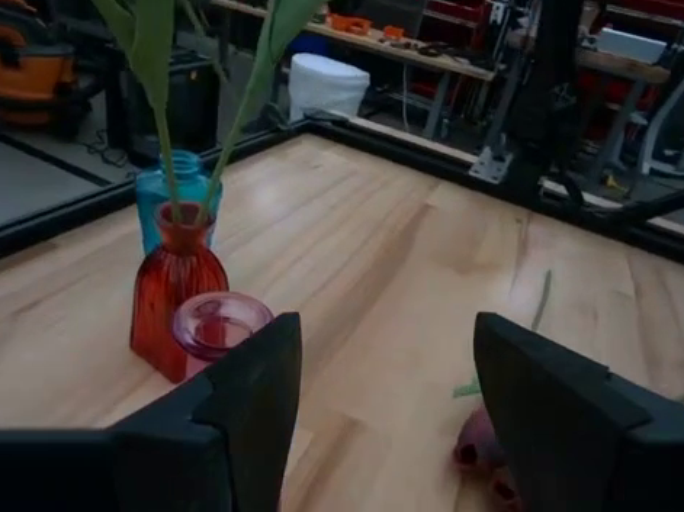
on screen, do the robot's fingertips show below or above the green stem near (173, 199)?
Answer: below
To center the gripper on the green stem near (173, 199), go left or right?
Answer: left
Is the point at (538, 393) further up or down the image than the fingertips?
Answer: down
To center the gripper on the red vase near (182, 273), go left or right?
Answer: left
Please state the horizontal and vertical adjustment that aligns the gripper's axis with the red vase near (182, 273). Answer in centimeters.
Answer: left: 11.5, down: 5.5
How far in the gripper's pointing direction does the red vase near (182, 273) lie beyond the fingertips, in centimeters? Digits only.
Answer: 17.5
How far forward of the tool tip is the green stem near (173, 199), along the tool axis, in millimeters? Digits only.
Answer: 180
